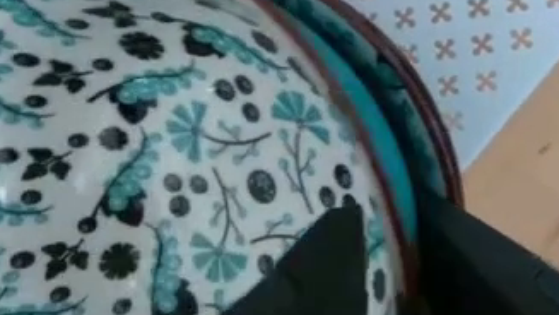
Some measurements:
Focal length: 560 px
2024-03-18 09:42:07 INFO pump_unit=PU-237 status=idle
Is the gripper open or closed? The gripper is partly open, with a rim between its fingers.
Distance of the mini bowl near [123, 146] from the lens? about 15.7 cm
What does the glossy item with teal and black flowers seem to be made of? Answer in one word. Ceramic
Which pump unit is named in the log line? The pump unit is PU-237.
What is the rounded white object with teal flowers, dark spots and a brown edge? It is a patterned bowl.
